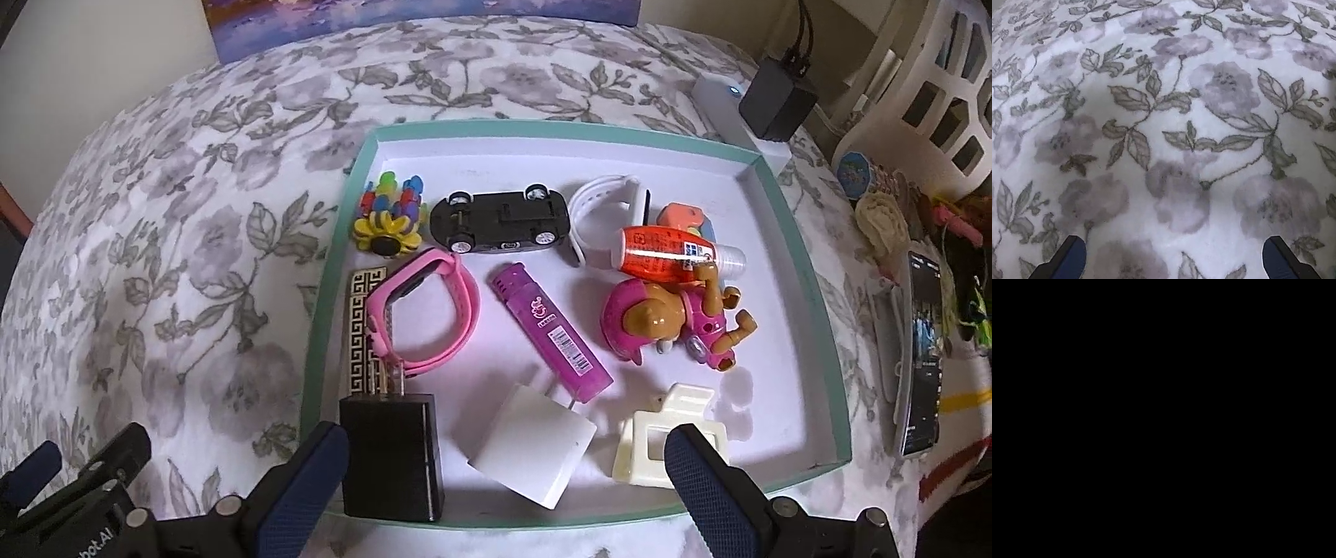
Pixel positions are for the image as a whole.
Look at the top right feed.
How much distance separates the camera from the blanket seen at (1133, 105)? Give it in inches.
9.4 in

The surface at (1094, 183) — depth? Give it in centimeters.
20.5 cm

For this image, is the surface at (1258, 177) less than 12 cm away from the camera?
no

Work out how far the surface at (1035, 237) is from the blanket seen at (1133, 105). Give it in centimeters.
15.6 cm

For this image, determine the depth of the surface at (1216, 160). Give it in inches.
7.8 in

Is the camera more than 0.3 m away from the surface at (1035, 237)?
no

